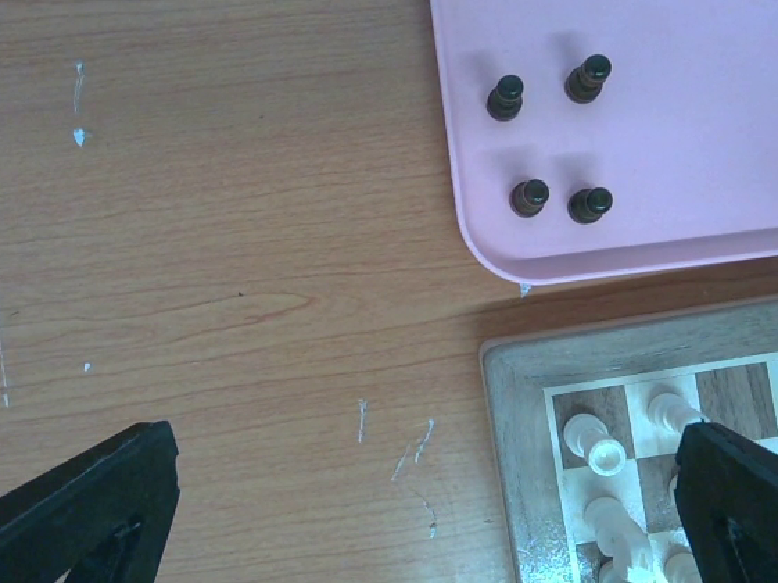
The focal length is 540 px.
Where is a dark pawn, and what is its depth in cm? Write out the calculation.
Location: (584, 85)
Endpoints: (571, 98), (609, 59)
Apparent size = sqrt((609 - 571)^2 + (98 - 59)^2) = 54 px
Real size ≈ 2.5 cm
Depth = focal length * real size / apparent size = 540 * 2.5 / 54 = 25.0 cm
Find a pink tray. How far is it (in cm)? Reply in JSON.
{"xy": [725, 133], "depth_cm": 24.6}
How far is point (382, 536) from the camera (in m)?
0.243
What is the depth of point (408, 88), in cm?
25.2
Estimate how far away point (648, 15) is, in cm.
24.9
